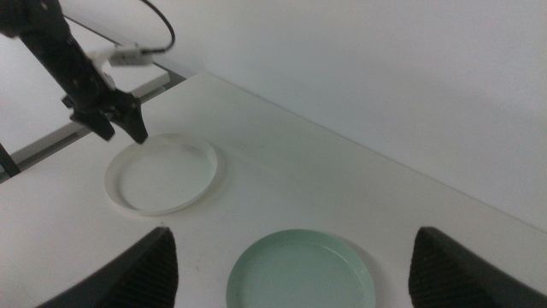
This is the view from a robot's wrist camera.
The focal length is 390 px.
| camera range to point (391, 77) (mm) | 586 |
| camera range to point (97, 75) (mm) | 556 |
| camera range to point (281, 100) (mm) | 781 |
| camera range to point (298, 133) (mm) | 726 |
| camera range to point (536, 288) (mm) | 504 |
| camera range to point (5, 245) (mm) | 563 |
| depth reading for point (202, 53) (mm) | 871 |
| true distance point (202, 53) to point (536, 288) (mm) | 740 |
